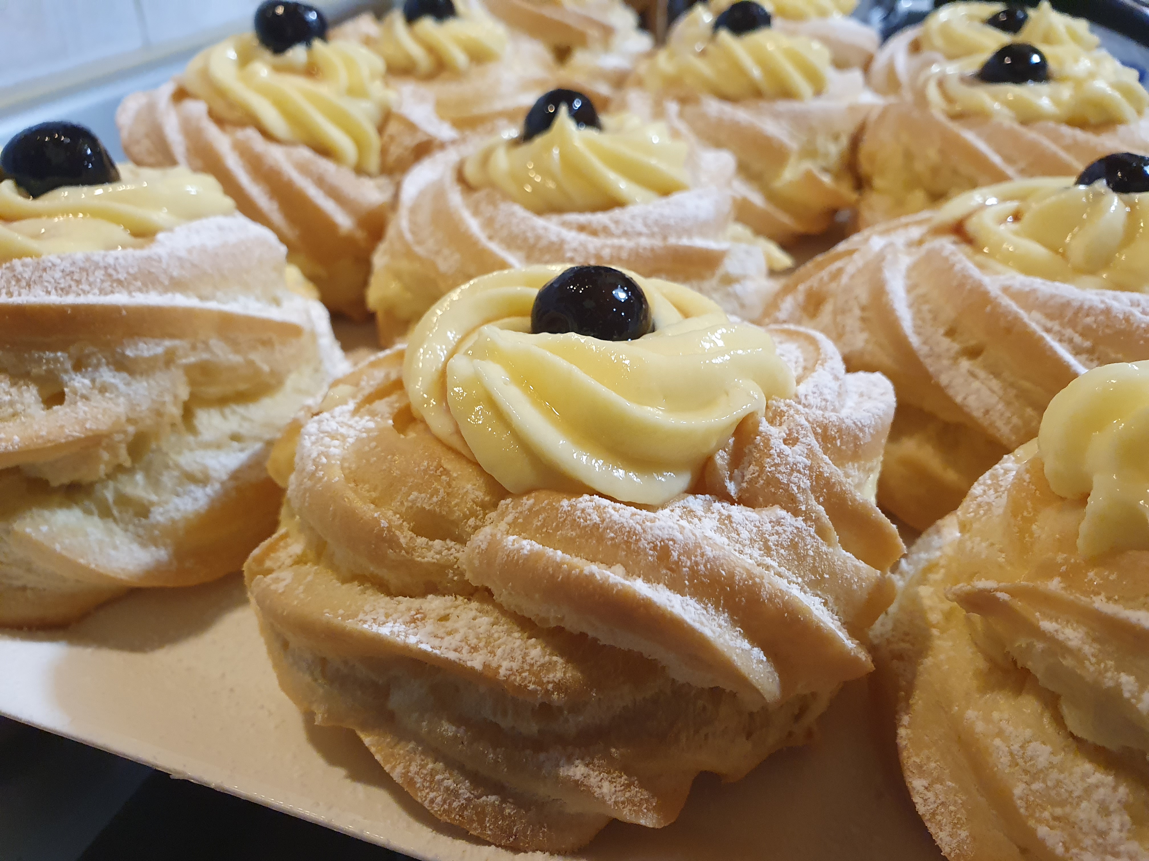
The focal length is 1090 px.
- the zeppola pastry at (577,550) est. width (centimetres): 8.6
- the dark amarena cherry at (592,305) range from camera (centimetres): 15.6
- object length the piped pastry cream swirl at (586,389) (centimetres): 5.3
- deeper object, the blurred background pastry at (571,210) vs the piped pastry cream swirl at (586,389): blurred background pastry
- the zeppola pastry at (577,550) distance from lens (centimetres): 13.8
